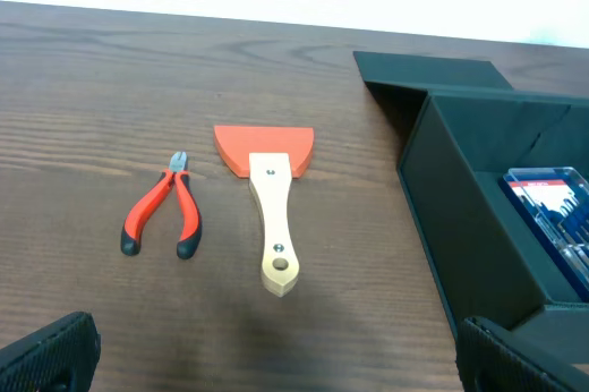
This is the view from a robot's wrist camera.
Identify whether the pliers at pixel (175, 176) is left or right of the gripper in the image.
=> left
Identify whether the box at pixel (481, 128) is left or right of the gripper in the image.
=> right
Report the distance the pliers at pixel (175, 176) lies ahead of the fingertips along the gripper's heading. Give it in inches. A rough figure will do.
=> 8 inches
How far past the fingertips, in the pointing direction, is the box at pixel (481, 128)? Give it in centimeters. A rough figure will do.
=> 24 centimeters
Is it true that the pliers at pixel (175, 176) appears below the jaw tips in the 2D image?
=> no
